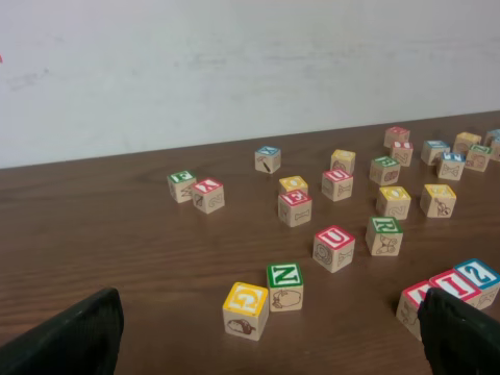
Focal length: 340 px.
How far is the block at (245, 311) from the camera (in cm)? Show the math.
Real size ≈ 4.0 cm
Edges: (239, 335), (252, 286)
Apparent size = √((252 − 239)² + (335 − 286)²) = 51 px
Depth = focal length × real size / apparent size = 340 × 4.0 / 51 = 26.7 cm
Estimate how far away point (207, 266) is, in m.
0.346
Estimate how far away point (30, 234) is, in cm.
39.6
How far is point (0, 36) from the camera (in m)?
0.466
